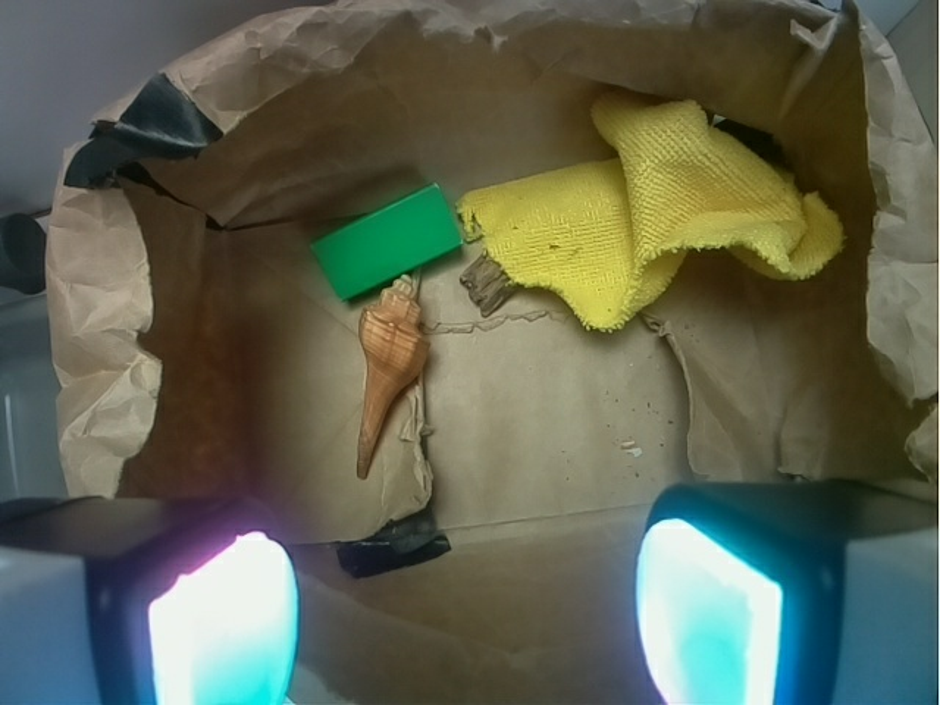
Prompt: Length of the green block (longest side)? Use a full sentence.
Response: The estimate for the length of the green block is 0.062m.

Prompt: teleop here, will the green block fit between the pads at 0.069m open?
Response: Yes.

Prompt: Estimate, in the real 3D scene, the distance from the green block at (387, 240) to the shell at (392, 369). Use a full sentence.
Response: The actual distance between the green block and the shell is close to 0.057m.

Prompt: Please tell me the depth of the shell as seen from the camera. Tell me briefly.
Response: From the lens, the shell is about 0.195m away.

